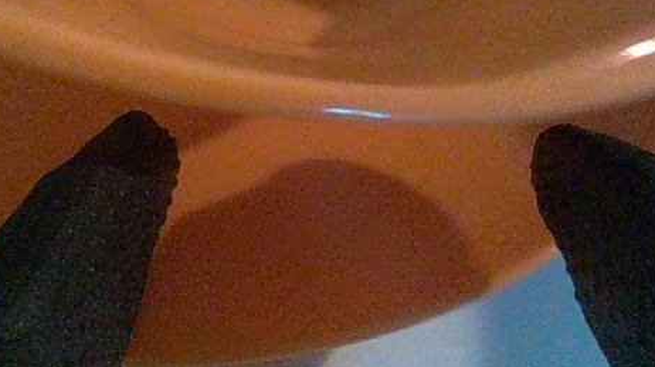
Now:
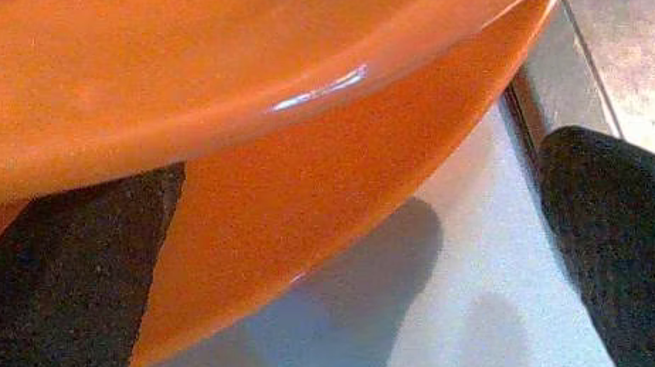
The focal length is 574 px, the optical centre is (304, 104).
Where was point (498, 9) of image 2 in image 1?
moved
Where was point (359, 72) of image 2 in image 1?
moved
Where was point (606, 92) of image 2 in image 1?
out of view
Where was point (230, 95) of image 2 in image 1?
moved
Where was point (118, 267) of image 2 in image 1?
on the gripper
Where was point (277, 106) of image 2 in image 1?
moved
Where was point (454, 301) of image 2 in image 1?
out of view
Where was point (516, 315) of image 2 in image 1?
out of view
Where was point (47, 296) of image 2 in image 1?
on the gripper
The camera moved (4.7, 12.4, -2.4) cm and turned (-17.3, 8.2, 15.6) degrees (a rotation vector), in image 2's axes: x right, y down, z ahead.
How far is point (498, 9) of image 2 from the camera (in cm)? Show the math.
Same point in image 1: it moved, so can't triangulate
Depth by eye ≈ 6.4 cm
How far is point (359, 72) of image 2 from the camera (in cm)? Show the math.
Same point in image 1: it moved, so can't triangulate
Depth by eye ≈ 5.7 cm
